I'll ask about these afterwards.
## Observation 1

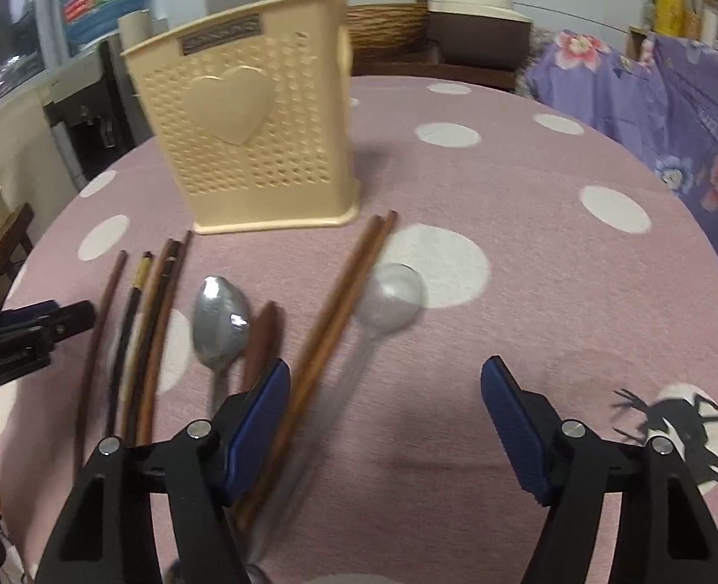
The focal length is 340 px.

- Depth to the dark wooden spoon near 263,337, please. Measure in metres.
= 0.164
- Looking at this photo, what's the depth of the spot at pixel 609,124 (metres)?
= 0.494
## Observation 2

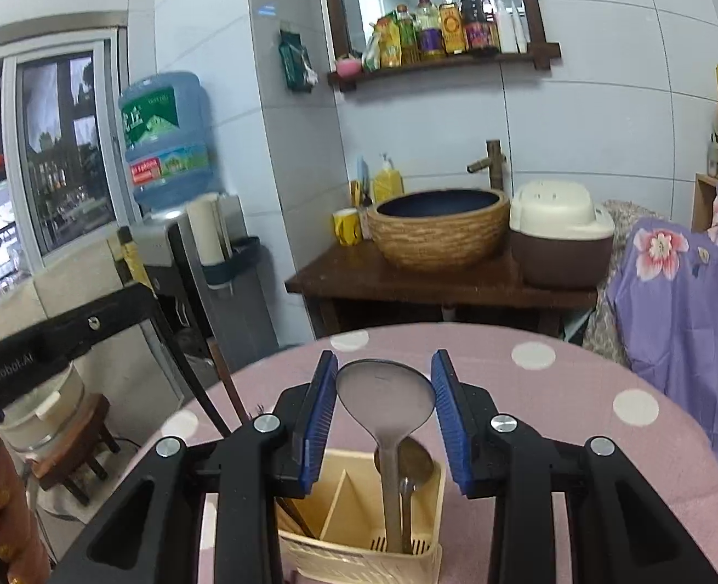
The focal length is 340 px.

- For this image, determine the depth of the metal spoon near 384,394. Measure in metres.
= 0.117
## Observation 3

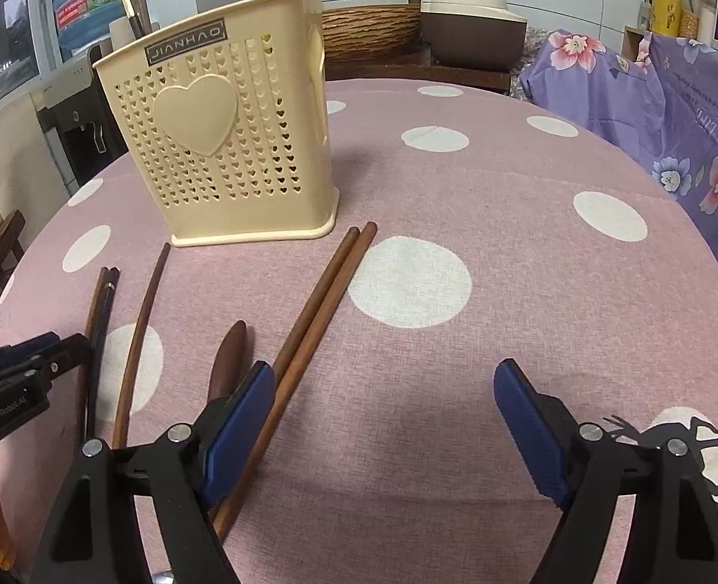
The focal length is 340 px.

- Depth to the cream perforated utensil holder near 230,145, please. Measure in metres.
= 0.173
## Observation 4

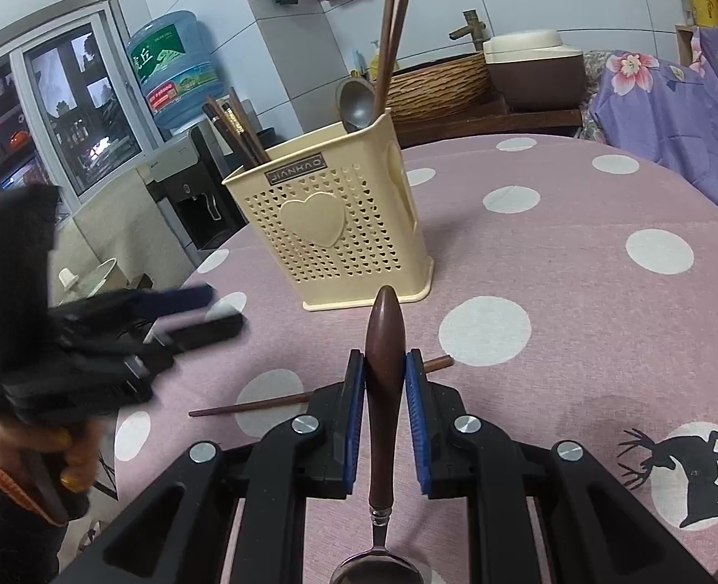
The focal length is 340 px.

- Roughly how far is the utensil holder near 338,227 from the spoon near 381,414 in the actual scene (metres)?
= 0.174
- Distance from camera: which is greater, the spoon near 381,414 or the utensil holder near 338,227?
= utensil holder
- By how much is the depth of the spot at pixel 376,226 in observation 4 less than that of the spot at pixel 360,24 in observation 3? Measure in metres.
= 0.324
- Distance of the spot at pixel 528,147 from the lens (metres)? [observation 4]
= 0.456
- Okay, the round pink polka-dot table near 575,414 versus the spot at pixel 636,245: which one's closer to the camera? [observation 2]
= round pink polka-dot table near 575,414
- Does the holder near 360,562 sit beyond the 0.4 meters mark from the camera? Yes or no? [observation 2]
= no
